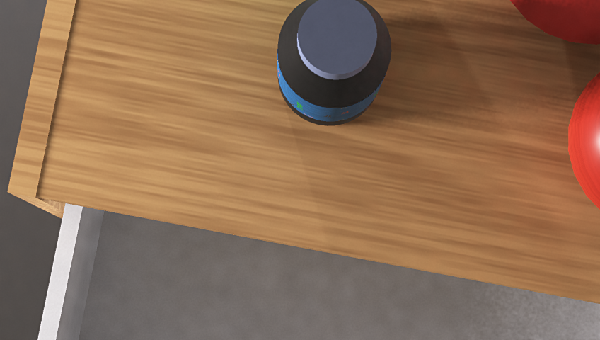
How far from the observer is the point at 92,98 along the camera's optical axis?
665mm

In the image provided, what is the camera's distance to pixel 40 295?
124.6 cm

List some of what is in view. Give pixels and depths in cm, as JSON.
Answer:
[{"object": "bottle", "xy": [332, 59], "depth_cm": 57.5}]

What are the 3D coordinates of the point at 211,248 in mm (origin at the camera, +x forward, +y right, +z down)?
(773, -45, 40)

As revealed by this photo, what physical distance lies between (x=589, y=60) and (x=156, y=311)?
25.2cm

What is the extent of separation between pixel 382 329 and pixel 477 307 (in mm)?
50

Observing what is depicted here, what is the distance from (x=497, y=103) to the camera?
668mm

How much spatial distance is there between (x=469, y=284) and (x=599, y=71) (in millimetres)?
151

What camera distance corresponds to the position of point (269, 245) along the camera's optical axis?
2.537 ft

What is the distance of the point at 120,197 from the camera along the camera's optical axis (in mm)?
661

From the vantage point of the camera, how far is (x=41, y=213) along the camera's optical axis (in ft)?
4.11

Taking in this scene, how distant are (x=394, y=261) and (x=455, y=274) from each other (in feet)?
0.09

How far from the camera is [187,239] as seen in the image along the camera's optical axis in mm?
773

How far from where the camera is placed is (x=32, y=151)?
662mm

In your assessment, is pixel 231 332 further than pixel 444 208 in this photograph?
Yes

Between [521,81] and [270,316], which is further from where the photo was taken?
[270,316]

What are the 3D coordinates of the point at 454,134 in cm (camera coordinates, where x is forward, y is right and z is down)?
(66.6, 6.7, -1.5)
